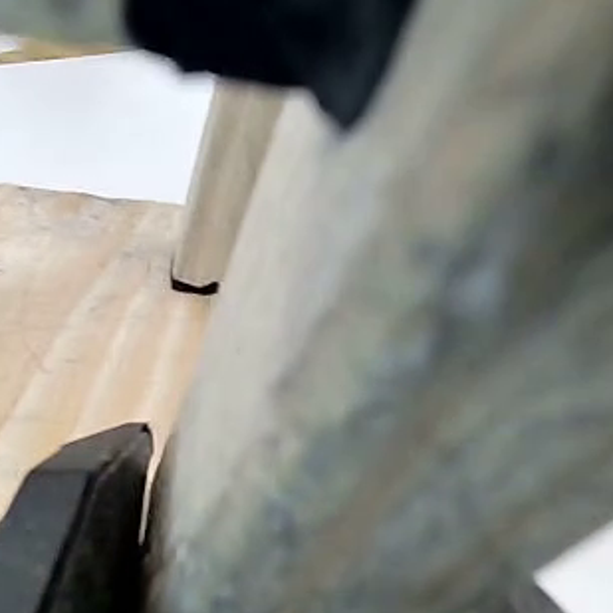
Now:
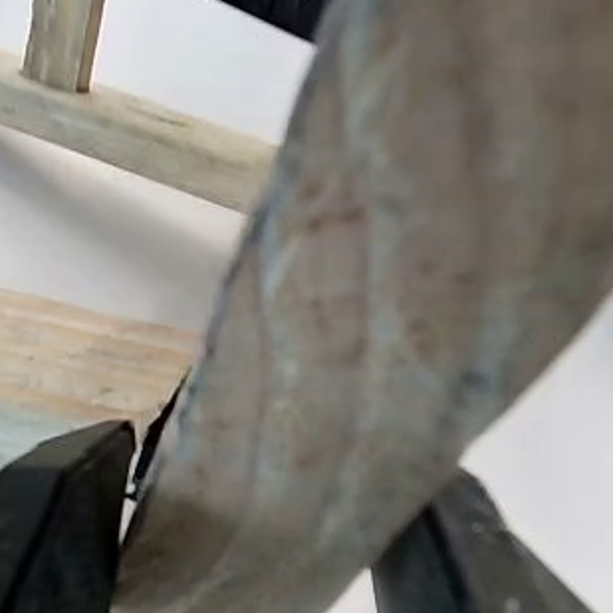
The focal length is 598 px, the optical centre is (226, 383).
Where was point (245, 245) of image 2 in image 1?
moved
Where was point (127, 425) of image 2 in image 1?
on the gripper
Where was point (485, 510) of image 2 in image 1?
on the gripper
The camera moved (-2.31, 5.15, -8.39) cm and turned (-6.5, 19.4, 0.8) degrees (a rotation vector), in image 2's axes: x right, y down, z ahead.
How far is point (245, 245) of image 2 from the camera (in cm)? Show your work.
In image 1: it moved, so can't triangulate
Depth ~ 6.1 cm
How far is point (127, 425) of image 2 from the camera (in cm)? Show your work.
In image 1: it moves with the camera, so can't triangulate
Depth ~ 8.3 cm
